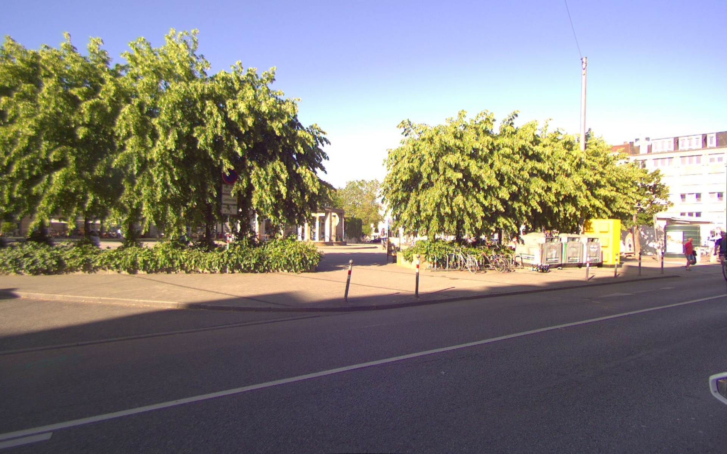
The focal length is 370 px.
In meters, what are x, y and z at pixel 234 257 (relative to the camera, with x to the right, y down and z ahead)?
(-4.73, 0.95, 13.40)

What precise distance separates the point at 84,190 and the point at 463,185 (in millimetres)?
14581

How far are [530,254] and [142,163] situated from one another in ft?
54.6

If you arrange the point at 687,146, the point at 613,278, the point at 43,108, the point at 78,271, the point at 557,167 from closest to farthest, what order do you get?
the point at 43,108, the point at 78,271, the point at 613,278, the point at 557,167, the point at 687,146

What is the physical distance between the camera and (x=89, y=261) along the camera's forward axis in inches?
490

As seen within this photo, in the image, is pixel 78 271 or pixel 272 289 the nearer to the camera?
pixel 272 289

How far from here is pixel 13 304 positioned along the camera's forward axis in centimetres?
775

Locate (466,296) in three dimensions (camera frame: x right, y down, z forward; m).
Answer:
(2.65, 1.68, 9.87)

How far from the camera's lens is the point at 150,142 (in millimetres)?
11808

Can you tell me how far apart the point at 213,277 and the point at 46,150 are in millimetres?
6414

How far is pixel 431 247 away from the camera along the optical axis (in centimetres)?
1593

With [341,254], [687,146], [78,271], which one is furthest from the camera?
[687,146]

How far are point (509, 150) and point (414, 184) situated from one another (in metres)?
4.80

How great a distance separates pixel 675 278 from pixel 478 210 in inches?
297

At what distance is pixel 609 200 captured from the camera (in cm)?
2049

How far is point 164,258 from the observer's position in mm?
12876

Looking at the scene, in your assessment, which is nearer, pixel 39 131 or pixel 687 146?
pixel 39 131

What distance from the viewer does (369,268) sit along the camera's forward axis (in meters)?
15.0

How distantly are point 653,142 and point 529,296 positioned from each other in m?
78.4

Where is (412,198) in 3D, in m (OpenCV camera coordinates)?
(2.02, -1.33, 16.45)

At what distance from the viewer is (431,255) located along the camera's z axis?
1594cm

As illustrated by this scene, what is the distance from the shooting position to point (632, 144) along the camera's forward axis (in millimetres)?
72673

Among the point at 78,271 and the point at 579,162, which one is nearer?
the point at 78,271
